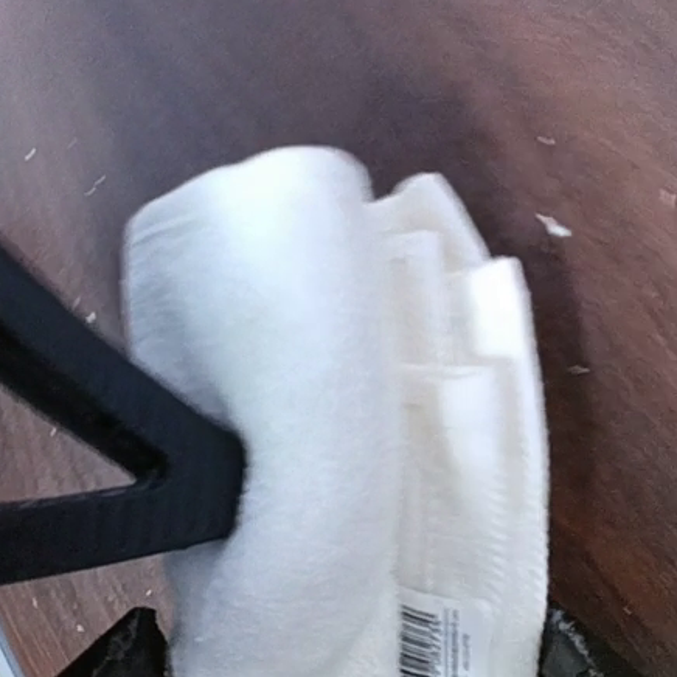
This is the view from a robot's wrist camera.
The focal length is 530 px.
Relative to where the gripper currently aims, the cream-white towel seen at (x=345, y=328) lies 0.0 cm left and 5.9 cm up.
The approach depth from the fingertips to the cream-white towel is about 1.1 cm.
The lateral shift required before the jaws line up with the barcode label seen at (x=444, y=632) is 1.8 cm right.
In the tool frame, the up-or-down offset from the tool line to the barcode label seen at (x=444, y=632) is 0.6 cm up.
